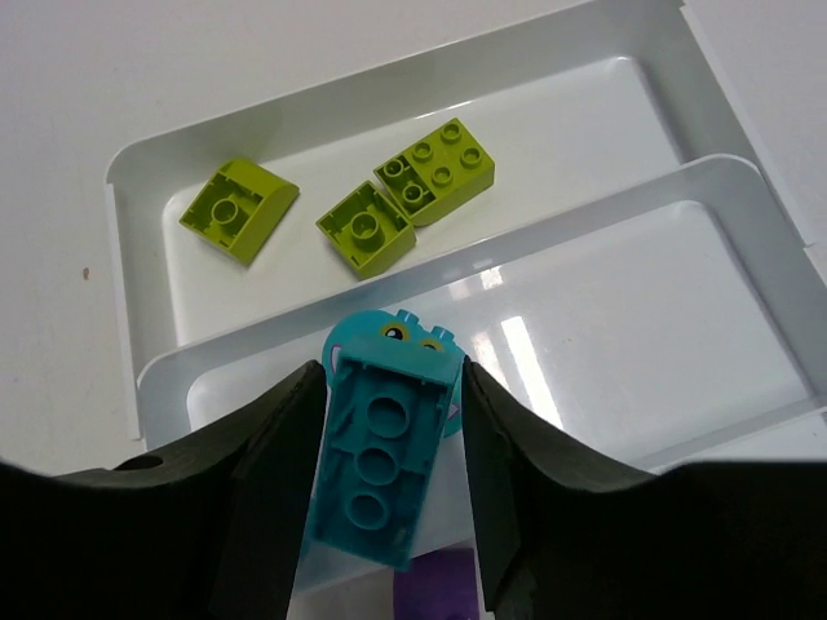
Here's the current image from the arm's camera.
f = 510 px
**Question:** If the arm picks up objects in order from the left of the image to the right, which does it grab first, the teal-blue lego @ (x=392, y=386) or the small green studded plastic brick @ (x=237, y=212)?
(A) the teal-blue lego (B) the small green studded plastic brick
**Answer:** (B) the small green studded plastic brick

**Question:** If you stood behind the camera looking the way it points, which hand would be on the side of the small green studded plastic brick @ (x=237, y=212): right or left?
(A) left (B) right
**Answer:** (A) left

**Question:** Starting a slow upward pan at the bottom of the picture, which would a viewer see before the other: the small green studded plastic brick @ (x=237, y=212) or the teal-blue lego @ (x=392, y=386)?
(A) the small green studded plastic brick (B) the teal-blue lego
**Answer:** (B) the teal-blue lego

